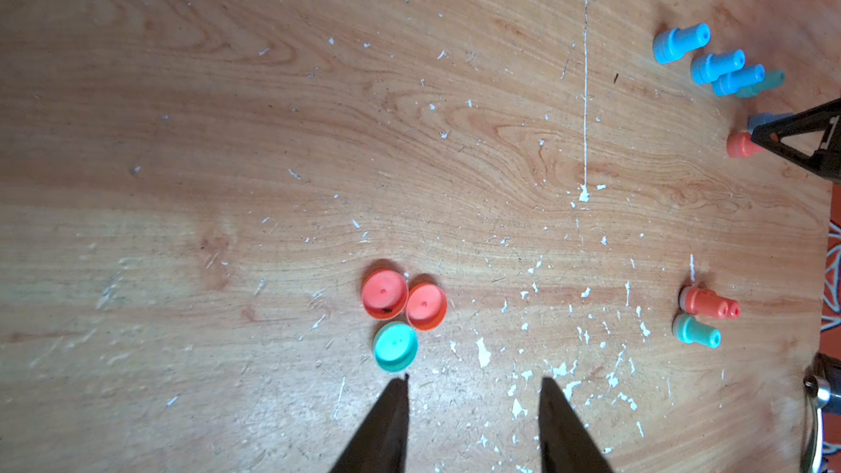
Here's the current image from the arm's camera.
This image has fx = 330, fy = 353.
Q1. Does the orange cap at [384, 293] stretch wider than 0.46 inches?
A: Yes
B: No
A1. A

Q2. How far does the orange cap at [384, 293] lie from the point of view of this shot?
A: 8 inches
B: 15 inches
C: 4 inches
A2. A

